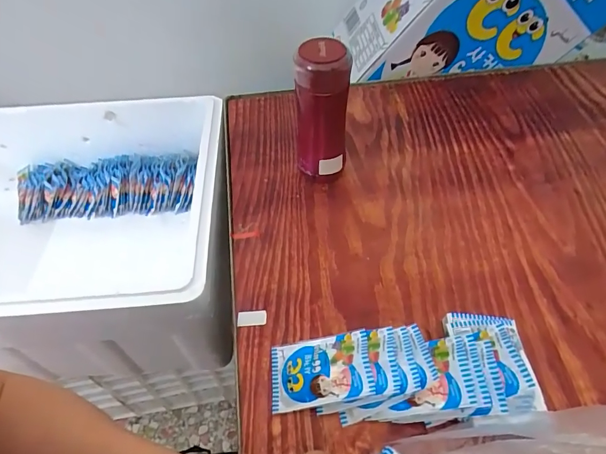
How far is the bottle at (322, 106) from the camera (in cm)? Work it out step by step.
Endpoints: (322, 37), (322, 176)
Physical size: about 18.3 cm
Size in the image = 176 - 37 = 139 px
Focal length: about 400 px
Depth = focal length * physical size / size in the image = 400 * 18.3 / 139 = 52.7 cm
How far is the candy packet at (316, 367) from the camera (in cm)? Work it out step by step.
Endpoints: (271, 381), (369, 362)
Physical size: about 9.9 cm
Size in the image = sqrt((369 - 271)^2 + (381 - 362)^2) = 100 px
Depth = focal length * physical size / size in the image = 400 * 9.9 / 100 = 39.6 cm
